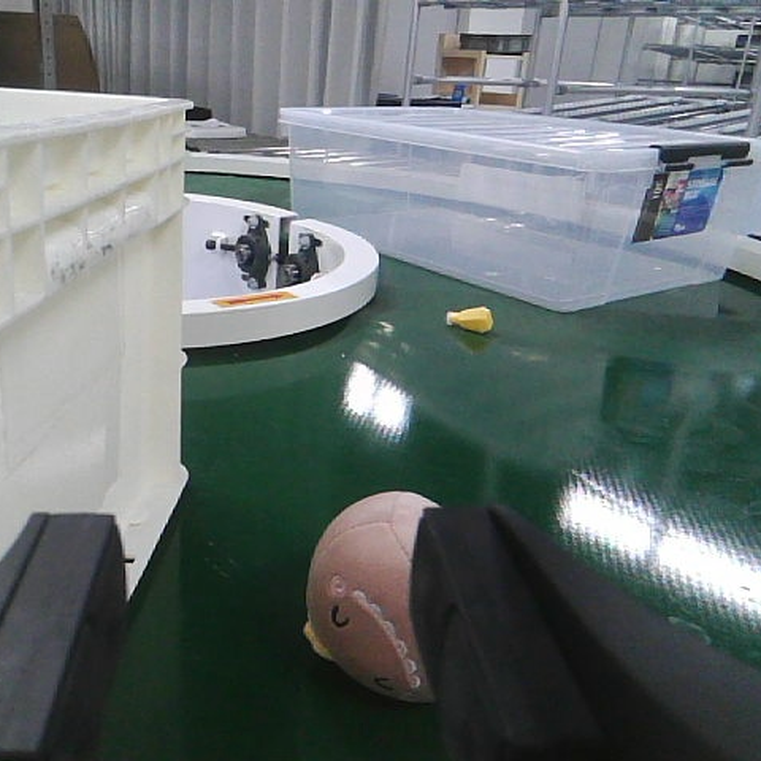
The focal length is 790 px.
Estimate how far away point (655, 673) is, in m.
0.074
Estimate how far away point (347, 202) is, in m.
1.144
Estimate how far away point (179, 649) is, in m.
0.332
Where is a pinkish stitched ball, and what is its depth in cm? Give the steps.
Position in the image: (373, 596)
Edge pixels: (368, 687), (373, 495)
Apparent span = sqrt((373 - 368)^2 + (687 - 495)^2) = 192 px
Actual span ≈ 7.2 cm
Distance = focal length * actual span / apparent span = 790 * 7.2 / 192 = 29.6 cm
